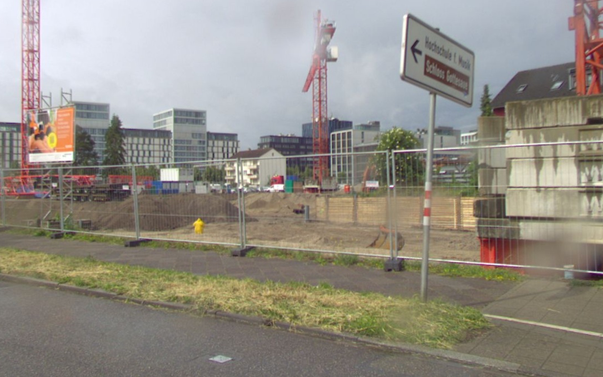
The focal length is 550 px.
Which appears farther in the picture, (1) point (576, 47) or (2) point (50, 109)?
(2) point (50, 109)

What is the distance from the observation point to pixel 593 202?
9.76 metres

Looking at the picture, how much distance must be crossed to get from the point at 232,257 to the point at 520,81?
5843 centimetres

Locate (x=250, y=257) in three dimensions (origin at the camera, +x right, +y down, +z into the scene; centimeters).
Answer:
(-104, 136, 1123)

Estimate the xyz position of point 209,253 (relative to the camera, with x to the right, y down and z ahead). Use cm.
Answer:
(-200, 136, 1187)

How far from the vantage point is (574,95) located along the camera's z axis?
390 inches

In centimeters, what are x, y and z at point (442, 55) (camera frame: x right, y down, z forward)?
(160, -150, 651)

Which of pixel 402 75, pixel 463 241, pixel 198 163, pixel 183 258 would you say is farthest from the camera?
pixel 463 241

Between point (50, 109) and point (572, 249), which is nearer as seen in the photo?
point (572, 249)

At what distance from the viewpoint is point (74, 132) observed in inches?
773

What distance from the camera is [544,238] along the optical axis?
1030cm

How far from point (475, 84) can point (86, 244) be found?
10.5 metres

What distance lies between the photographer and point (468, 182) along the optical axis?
1972 inches

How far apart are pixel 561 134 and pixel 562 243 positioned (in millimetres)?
2371

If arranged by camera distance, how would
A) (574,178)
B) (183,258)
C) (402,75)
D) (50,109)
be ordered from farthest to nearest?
(50,109) → (183,258) → (574,178) → (402,75)

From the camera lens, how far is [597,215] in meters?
9.74

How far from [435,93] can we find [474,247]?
26.3m

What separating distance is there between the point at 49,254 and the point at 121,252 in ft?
5.10

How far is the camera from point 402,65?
19.4ft

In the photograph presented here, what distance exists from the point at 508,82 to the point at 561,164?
5759cm

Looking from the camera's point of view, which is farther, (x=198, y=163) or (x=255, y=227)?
(x=255, y=227)

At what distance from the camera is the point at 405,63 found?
594 centimetres

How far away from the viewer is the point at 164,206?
50148 millimetres
